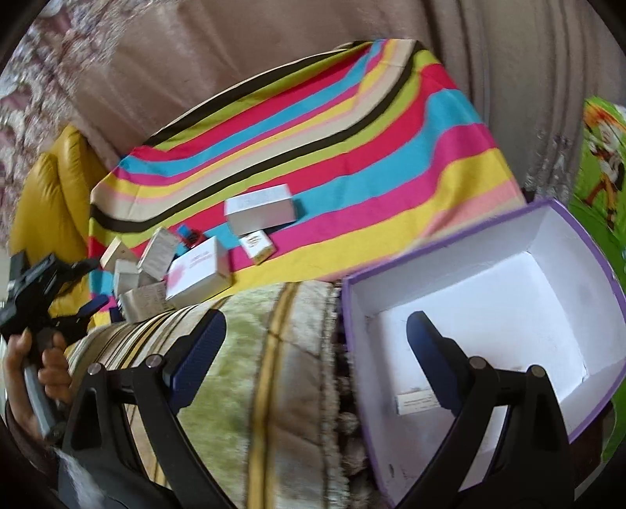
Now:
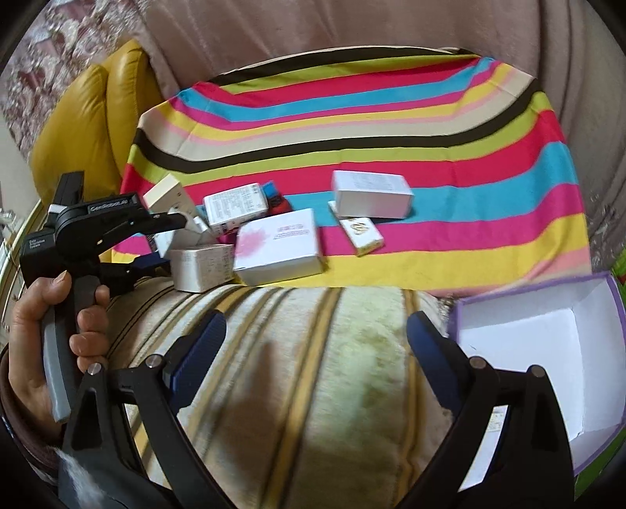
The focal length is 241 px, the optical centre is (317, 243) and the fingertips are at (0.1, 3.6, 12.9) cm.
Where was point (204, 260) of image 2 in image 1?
[140, 297]
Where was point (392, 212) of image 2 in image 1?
[281, 218]
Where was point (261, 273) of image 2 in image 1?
[186, 297]
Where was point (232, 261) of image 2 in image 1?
[166, 293]
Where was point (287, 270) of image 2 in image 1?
[205, 290]
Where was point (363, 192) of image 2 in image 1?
[244, 210]
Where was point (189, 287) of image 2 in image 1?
[135, 319]
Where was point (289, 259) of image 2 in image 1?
[198, 280]
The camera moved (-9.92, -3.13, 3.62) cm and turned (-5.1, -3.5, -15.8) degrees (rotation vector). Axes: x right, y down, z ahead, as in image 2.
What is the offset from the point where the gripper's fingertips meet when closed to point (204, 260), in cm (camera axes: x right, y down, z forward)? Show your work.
Match in image 1: (140, 297)
Lens distortion: too large to triangulate
Estimated depth ~ 21.1 cm
Right of the camera ~ -10.7 cm
Down from the camera ~ 1.6 cm
From the fingertips = (right, down, depth) - fingertips = (-10.7, 1.6, 21.1) - (0.1, 3.6, 12.9) = (-10.8, -2.0, 8.2) cm
Between the fingers? no
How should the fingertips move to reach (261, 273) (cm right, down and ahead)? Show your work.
Match in image 1: (186, 297)
Lens distortion: too large to triangulate
Estimated depth ~ 23.8 cm
Right of the camera ~ -5.7 cm
Down from the camera ~ 3.0 cm
From the fingertips = (right, down, depth) - fingertips = (-5.7, 3.0, 23.8) - (0.1, 3.6, 12.9) = (-5.8, -0.6, 10.9) cm
Between the fingers? no
